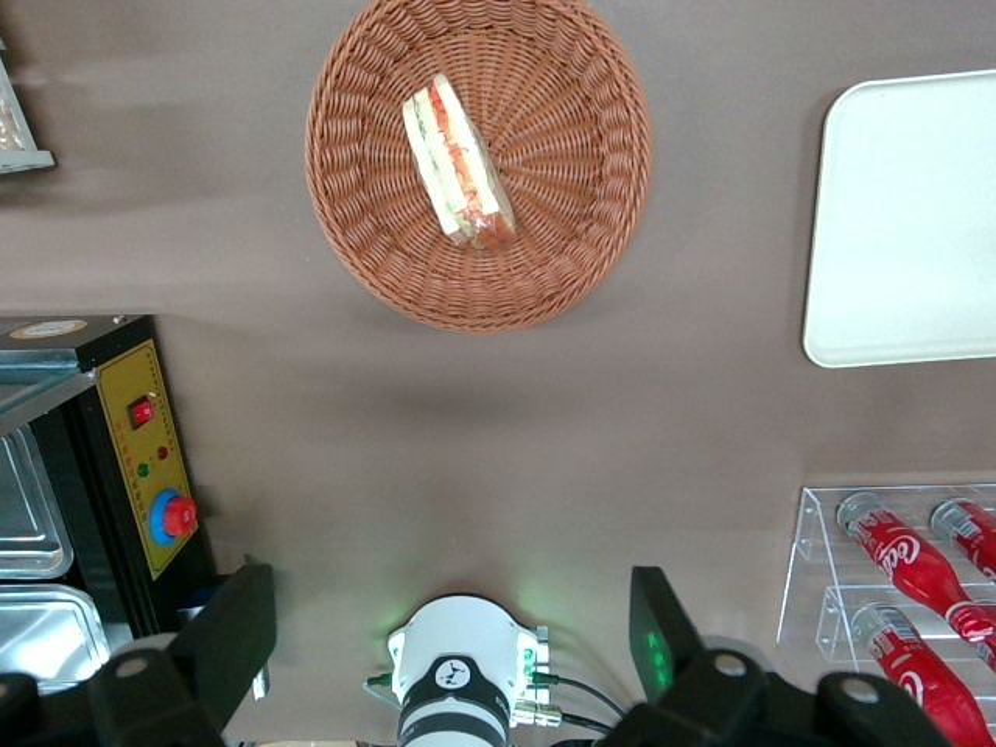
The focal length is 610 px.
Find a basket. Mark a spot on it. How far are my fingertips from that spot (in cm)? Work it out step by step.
Where the fingertips would meet: pixel (457, 575), depth ≈ 16.3 cm
Basket: pixel (576, 232), depth ≈ 56.5 cm
Forward = object depth - fingertip depth = 56.5 - 16.3 = 40.2 cm
Right of the fingertips ≈ 8.2 cm
Down from the fingertips ≈ -19.2 cm
Straight-line distance = √(forward² + right² + down²) = √(40.2² + 8.2² + (-19.2)²) = 45.3 cm
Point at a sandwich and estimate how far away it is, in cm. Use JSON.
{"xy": [455, 161], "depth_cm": 47.1}
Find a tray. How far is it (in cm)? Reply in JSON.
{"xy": [912, 220], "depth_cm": 56.7}
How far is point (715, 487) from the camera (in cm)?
68.0
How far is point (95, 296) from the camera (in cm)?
61.6
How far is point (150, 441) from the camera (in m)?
0.605
